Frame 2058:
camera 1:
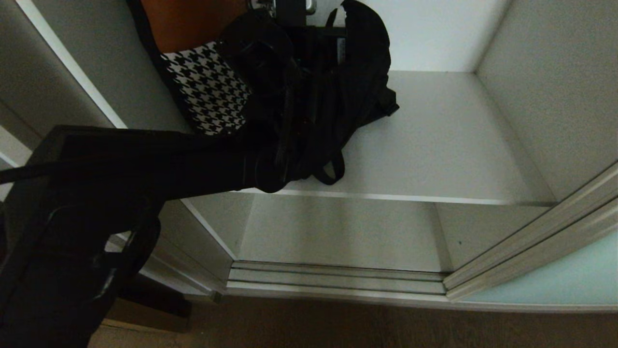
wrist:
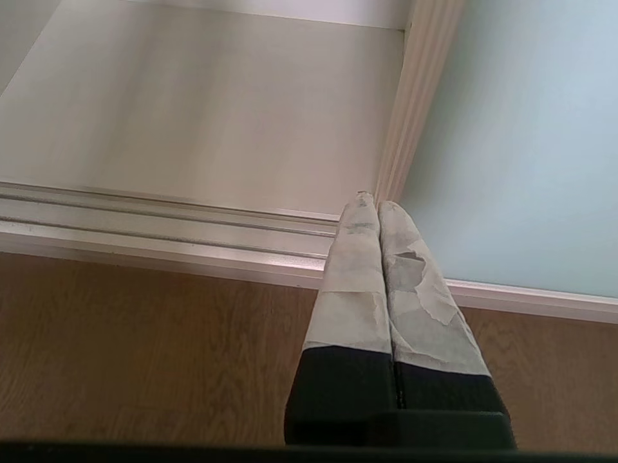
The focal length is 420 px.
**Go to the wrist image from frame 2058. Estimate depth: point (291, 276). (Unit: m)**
Roughly 0.698 metres.

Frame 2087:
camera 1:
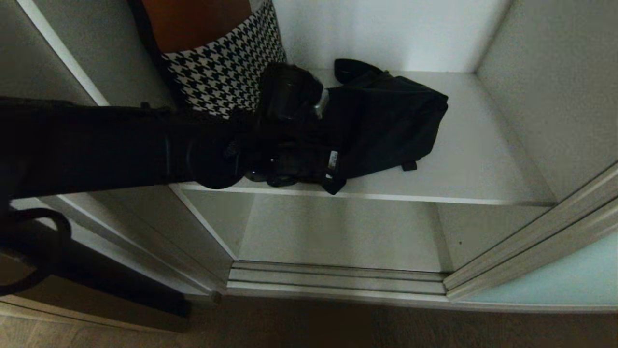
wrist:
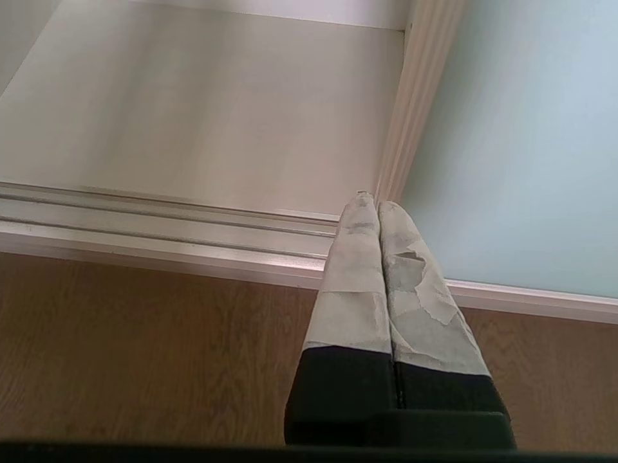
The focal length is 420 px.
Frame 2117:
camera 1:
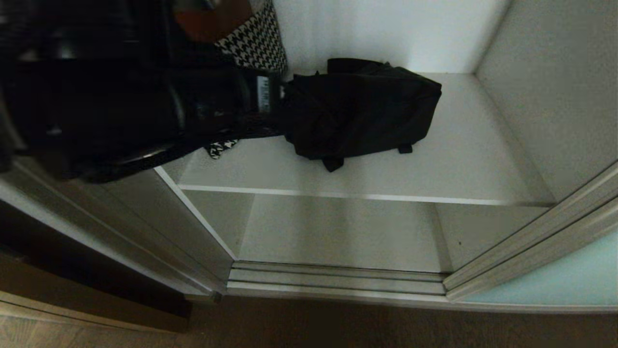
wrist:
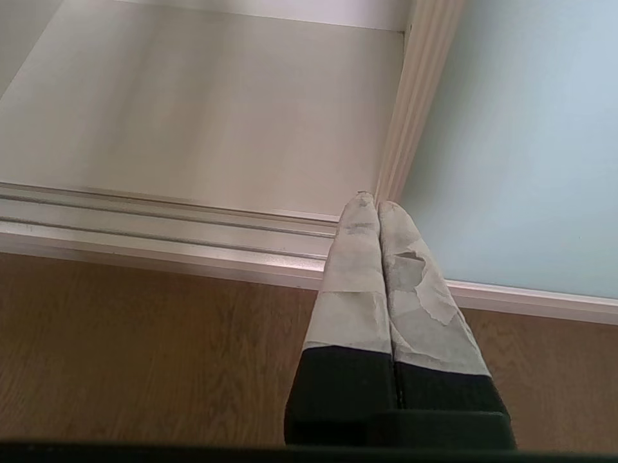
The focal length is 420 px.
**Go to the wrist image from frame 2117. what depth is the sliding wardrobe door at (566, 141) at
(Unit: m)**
Roughly 0.316 metres.

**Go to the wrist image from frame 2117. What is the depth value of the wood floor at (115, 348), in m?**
Roughly 0.684 metres.

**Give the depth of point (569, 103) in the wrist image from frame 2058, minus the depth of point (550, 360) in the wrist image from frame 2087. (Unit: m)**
-0.380 metres.

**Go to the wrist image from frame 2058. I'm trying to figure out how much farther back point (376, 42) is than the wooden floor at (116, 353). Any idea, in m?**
Roughly 0.178 metres.

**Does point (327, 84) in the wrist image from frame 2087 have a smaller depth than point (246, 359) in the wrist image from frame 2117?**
No.

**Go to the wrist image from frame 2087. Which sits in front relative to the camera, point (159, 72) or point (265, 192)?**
Point (265, 192).

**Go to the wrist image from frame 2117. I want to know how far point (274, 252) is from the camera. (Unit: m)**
Roughly 0.680 metres.

